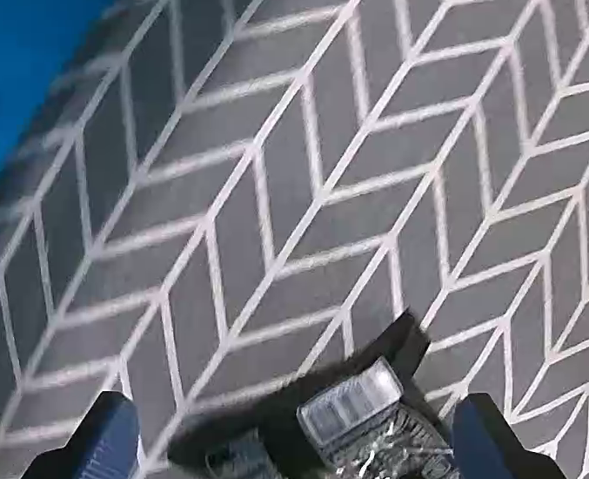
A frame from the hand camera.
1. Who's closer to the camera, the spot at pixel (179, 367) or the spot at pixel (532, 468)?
Should be the spot at pixel (532, 468).
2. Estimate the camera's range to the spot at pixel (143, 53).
I'd estimate 0.165 meters.
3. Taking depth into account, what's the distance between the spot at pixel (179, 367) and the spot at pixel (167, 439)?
I get 0.028 meters.
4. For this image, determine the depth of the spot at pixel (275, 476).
Close to 0.149 meters.
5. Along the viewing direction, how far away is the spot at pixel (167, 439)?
Roughly 0.176 meters from the viewpoint.
